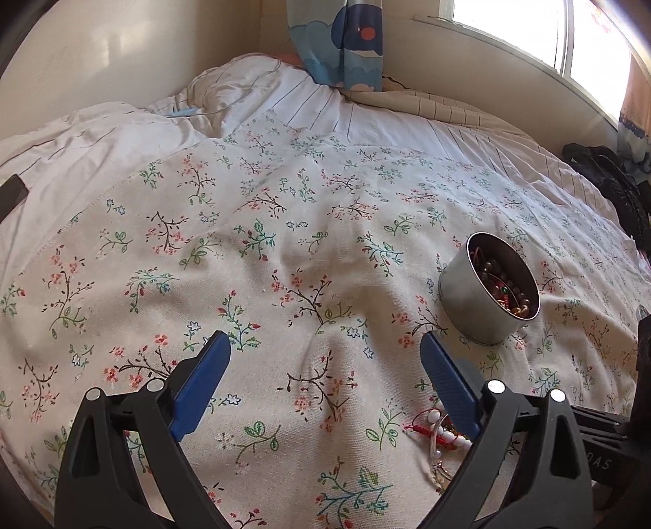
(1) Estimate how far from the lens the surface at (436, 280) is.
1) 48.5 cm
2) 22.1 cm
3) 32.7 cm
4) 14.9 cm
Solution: 2
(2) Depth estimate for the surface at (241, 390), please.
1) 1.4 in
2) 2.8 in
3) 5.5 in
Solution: 3
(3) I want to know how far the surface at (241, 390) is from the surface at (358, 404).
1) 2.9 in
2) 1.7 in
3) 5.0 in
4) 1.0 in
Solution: 1
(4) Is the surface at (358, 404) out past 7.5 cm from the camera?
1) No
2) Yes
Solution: 2
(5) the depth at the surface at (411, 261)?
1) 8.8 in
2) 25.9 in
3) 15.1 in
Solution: 1
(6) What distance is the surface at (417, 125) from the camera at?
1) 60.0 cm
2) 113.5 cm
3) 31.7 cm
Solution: 1
